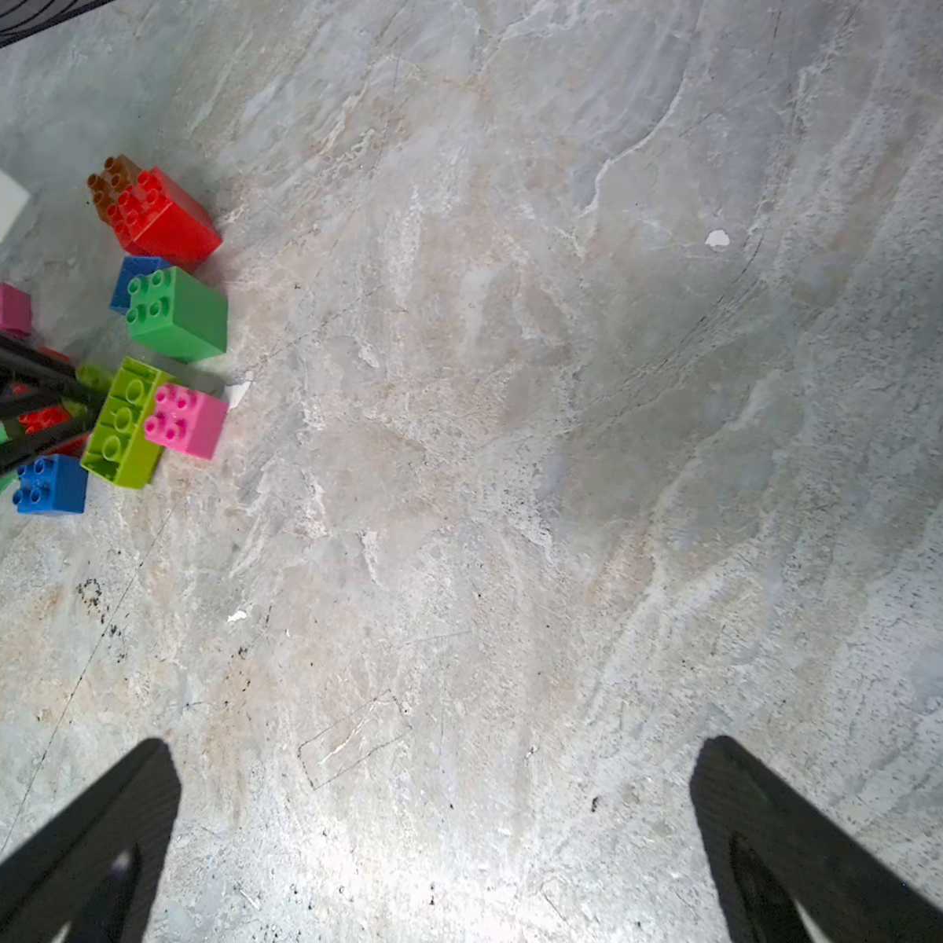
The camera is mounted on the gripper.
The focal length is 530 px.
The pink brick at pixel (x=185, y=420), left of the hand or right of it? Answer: For the pink brick at pixel (x=185, y=420), it's left.
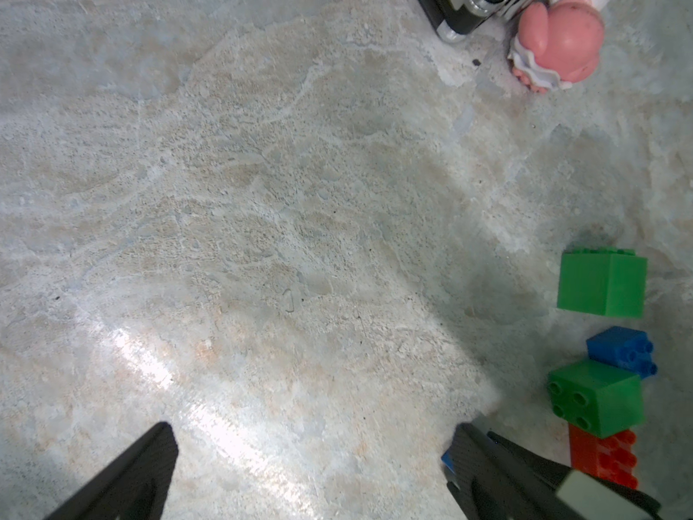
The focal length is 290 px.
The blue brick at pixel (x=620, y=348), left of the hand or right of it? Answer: For the blue brick at pixel (x=620, y=348), it's right.
